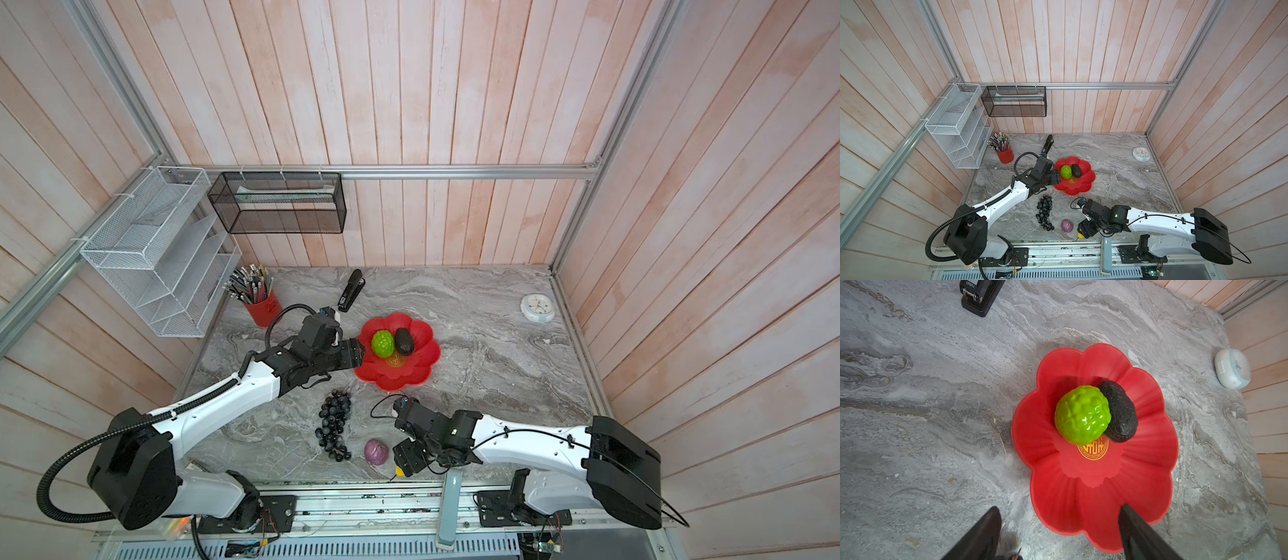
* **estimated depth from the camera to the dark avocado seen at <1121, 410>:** 21.9 cm.
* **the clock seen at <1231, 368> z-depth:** 40.0 cm.
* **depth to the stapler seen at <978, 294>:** 20.1 cm.
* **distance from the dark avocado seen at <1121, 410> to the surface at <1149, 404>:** 8.1 cm.
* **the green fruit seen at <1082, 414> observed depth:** 17.9 cm.
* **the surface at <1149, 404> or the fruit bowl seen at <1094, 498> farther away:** The surface at <1149, 404>.
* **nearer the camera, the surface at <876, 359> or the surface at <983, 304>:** The surface at <876, 359>.
